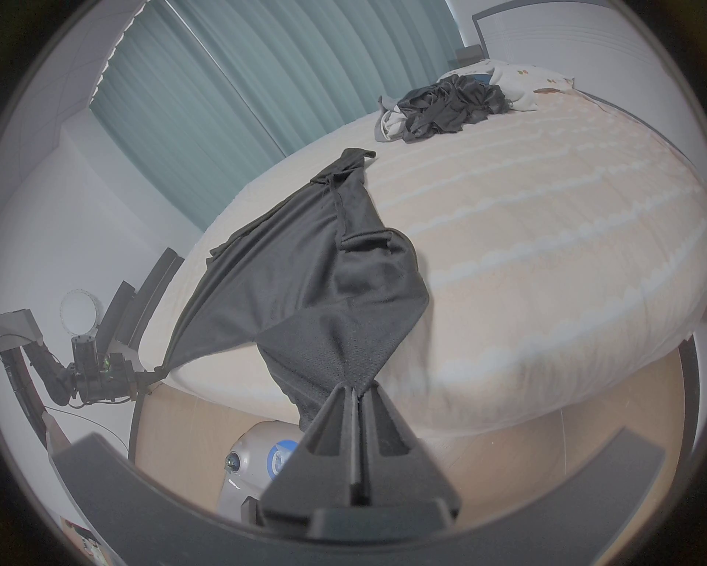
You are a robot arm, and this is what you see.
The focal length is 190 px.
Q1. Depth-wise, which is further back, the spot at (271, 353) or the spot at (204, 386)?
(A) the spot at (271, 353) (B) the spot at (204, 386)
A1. B

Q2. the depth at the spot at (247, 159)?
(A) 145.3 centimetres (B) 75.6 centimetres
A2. A

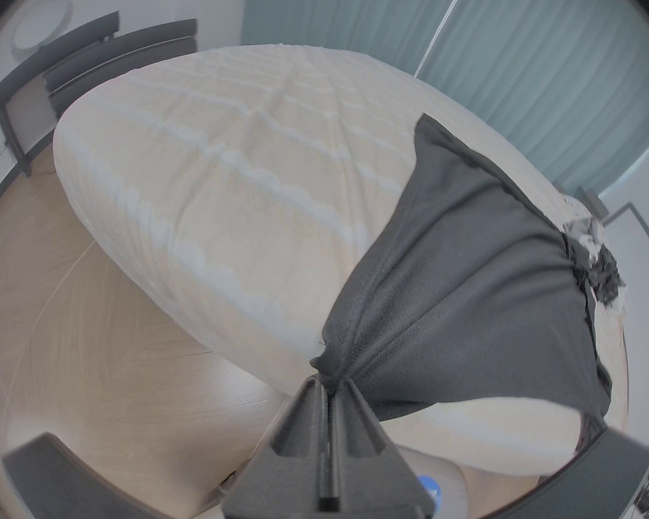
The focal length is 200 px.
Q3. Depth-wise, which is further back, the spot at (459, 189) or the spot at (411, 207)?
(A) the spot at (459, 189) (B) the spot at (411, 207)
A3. A

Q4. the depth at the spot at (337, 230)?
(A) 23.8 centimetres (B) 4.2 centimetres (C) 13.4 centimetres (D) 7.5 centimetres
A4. C

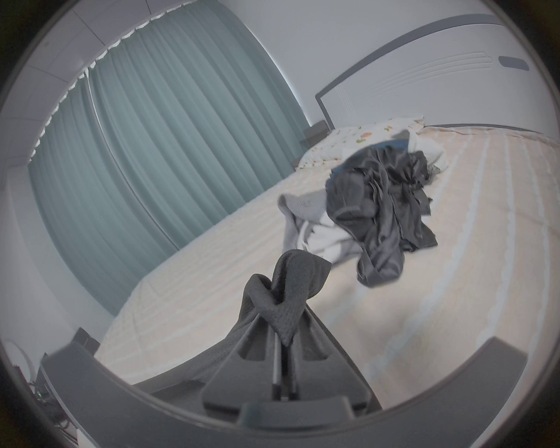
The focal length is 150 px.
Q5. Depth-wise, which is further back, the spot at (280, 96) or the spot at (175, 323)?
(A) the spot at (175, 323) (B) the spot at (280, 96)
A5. B

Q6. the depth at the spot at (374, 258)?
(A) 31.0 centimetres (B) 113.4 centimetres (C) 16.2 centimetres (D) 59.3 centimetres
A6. C

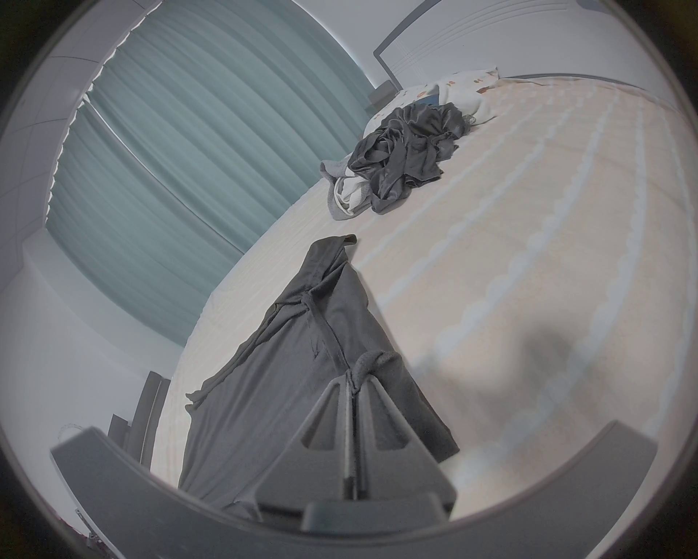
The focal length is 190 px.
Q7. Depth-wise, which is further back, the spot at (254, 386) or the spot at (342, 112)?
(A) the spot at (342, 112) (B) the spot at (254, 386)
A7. A

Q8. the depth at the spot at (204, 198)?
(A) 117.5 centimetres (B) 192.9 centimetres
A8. A

